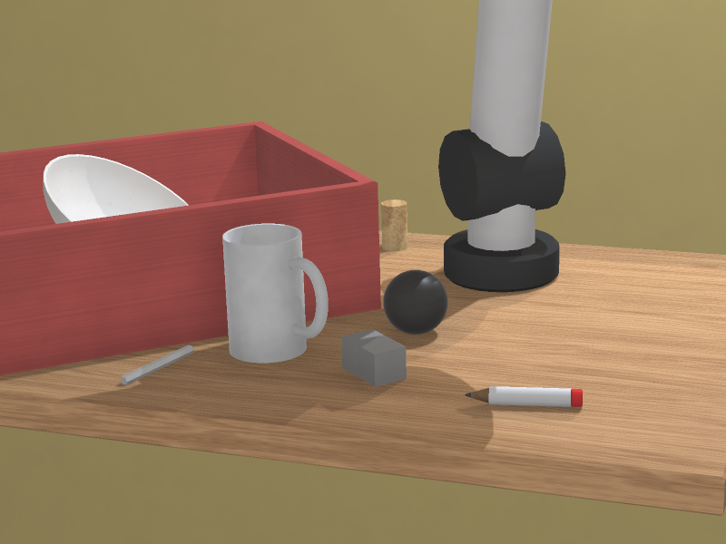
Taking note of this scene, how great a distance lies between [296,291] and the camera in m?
1.281

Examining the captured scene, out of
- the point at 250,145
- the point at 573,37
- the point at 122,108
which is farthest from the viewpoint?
the point at 122,108

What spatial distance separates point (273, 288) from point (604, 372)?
28.0cm

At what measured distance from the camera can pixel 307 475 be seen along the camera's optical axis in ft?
6.915

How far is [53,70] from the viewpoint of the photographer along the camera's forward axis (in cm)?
204.6

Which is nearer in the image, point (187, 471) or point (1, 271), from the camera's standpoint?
point (1, 271)

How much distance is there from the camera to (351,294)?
4.561 ft

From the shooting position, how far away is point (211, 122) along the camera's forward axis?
1.992 meters

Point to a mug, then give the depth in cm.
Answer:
(269, 293), 126.6 cm

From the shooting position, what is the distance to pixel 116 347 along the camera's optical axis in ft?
4.300

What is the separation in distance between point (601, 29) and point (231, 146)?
0.477 meters

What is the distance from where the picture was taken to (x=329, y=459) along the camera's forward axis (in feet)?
3.780

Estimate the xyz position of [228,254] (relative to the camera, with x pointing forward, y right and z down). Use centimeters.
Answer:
(127.0, -11.2, -1.5)

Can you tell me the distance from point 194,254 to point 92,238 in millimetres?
92

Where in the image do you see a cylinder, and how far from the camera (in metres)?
(394,225), 1.567 metres

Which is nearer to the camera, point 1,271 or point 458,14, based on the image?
point 1,271

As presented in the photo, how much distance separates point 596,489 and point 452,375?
0.647 feet

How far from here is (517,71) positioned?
1.379 metres

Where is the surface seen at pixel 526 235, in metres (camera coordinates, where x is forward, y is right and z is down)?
(1.454, 0.156, -0.035)
